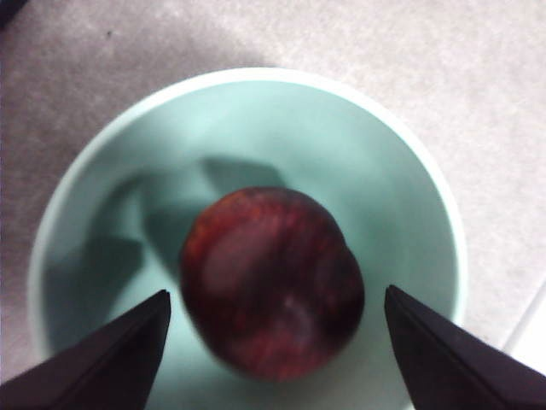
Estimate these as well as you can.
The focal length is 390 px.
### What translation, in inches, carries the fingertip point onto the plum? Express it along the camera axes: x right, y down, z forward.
[-0.1, -0.3, -0.8]

